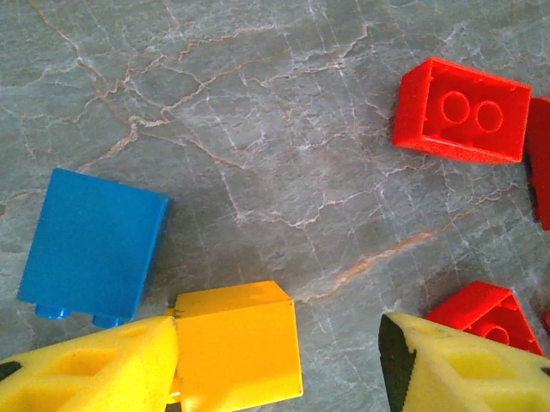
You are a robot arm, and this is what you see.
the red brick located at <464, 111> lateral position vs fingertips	2.9in to the right
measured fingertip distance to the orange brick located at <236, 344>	0.7in
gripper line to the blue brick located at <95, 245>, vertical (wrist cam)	0.8in up
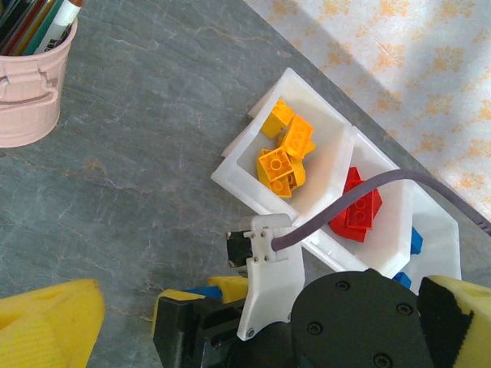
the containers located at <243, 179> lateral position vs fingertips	0.7in to the left
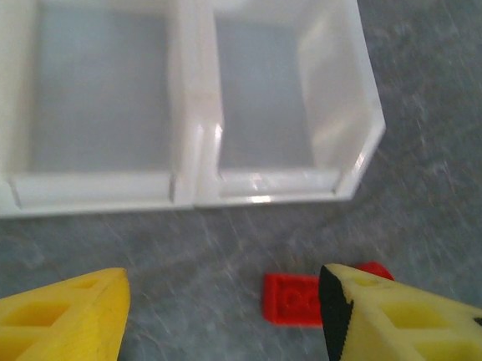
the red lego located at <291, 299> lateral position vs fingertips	2.0in to the right
